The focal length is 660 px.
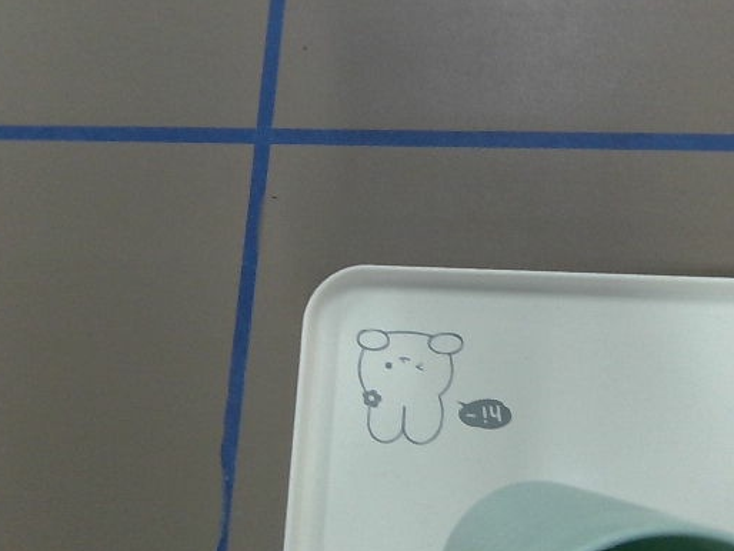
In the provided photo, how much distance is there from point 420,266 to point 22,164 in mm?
266

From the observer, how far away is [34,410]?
1.343 feet

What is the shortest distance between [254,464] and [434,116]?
229 mm

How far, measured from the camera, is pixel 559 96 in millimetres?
380

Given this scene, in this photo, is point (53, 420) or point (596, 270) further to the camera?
point (53, 420)

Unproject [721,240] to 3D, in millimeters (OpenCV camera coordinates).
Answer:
(195, -19, 355)

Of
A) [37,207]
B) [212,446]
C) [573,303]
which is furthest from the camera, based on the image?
[37,207]

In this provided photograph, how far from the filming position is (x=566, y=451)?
0.352 m

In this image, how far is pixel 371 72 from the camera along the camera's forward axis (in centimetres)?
40.1

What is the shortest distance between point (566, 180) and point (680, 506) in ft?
0.611

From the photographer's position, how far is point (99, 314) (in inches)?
16.15

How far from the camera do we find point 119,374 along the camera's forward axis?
403 millimetres

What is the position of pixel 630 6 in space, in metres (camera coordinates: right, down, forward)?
(0.154, -0.157, 0.380)

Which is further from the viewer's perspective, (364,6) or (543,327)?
(364,6)

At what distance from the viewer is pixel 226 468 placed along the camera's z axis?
1.262 ft

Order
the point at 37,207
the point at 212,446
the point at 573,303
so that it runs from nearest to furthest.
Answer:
the point at 573,303, the point at 212,446, the point at 37,207

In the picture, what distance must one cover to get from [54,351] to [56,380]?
0.017 metres

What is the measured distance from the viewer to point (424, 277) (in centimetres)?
37.3

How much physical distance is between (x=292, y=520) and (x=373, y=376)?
0.092 m

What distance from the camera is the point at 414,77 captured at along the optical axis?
1.299 feet

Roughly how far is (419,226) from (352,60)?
0.112m

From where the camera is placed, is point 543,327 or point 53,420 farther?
point 53,420

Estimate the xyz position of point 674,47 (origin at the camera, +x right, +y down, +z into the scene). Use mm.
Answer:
(177, -131, 372)
